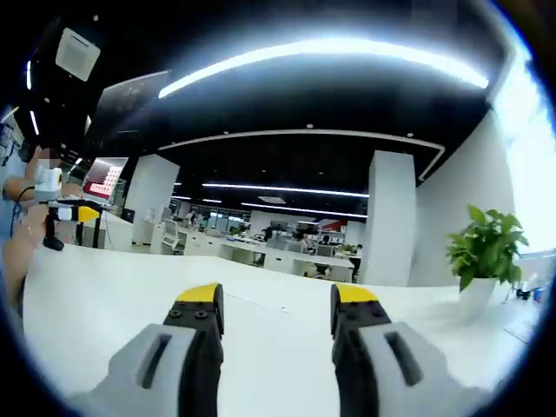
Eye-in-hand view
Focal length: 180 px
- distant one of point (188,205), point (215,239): point (188,205)
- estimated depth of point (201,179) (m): 4.72
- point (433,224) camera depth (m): 2.18
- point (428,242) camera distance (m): 2.20
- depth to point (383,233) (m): 2.17
